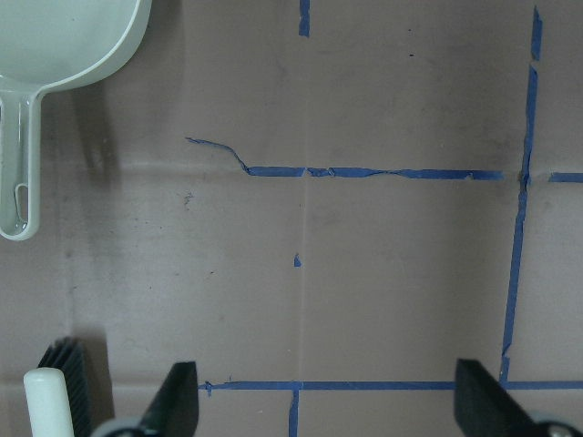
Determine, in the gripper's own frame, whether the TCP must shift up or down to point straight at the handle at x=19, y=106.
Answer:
up
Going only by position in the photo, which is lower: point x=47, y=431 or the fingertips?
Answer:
point x=47, y=431
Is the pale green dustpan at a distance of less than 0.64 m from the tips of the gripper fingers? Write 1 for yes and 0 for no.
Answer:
1
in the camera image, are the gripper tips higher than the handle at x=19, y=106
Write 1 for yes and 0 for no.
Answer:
0
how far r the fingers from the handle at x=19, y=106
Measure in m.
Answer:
0.358 m
